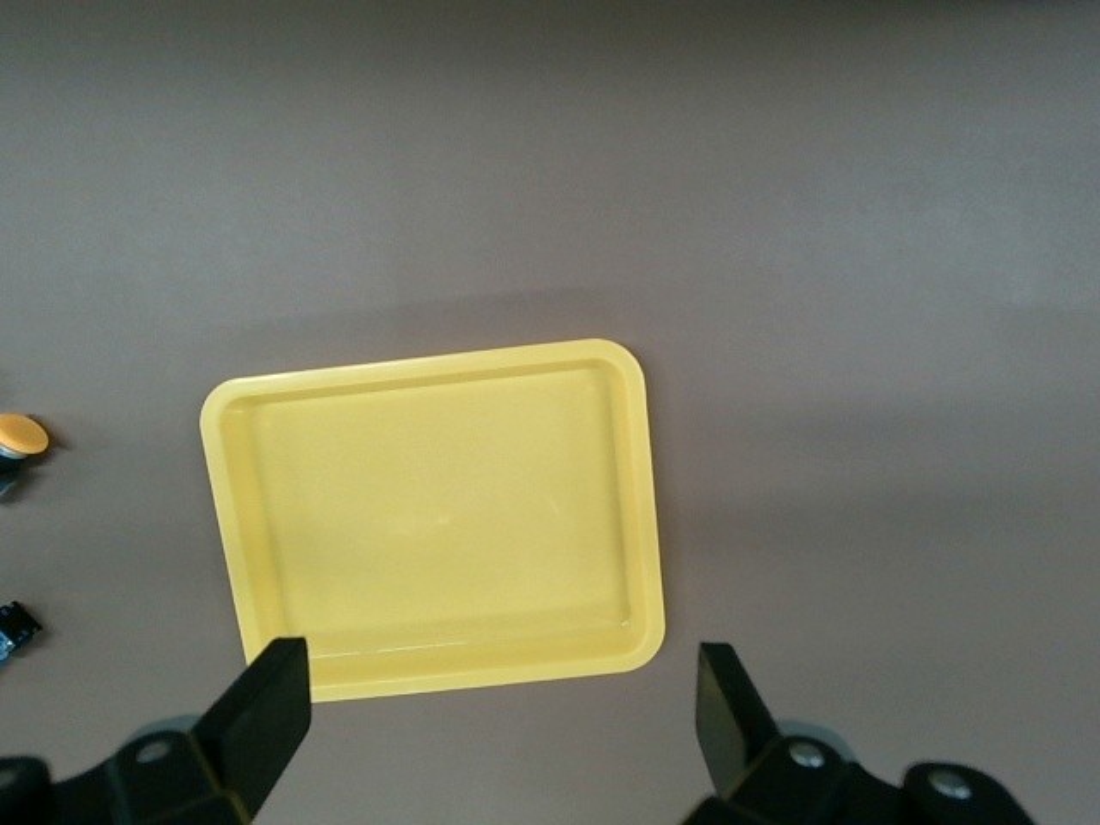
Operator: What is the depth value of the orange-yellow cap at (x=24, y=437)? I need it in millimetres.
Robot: Looks like 504 mm.
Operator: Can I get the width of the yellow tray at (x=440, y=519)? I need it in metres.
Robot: My estimate is 0.332 m.
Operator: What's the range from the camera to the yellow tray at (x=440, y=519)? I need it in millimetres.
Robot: Depth: 533 mm.
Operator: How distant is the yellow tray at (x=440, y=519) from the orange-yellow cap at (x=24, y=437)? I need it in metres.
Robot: My estimate is 0.322 m.
